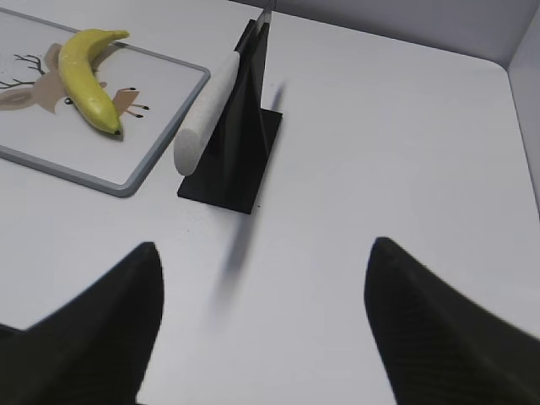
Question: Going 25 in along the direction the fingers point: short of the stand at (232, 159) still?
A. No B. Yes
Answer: A

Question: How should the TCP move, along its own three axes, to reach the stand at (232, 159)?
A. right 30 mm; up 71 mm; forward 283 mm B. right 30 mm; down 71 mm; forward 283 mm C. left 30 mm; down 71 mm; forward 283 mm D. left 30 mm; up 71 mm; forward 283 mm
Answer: C

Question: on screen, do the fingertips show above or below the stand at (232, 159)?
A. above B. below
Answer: B

